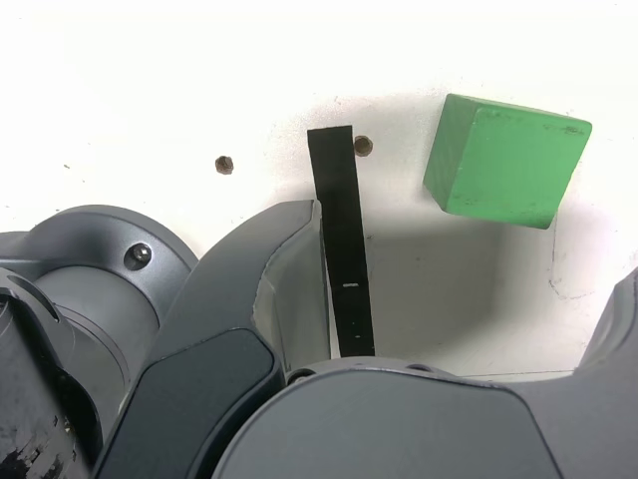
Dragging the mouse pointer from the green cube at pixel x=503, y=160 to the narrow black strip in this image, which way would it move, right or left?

Left

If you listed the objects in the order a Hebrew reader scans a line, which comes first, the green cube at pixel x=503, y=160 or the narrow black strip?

The green cube

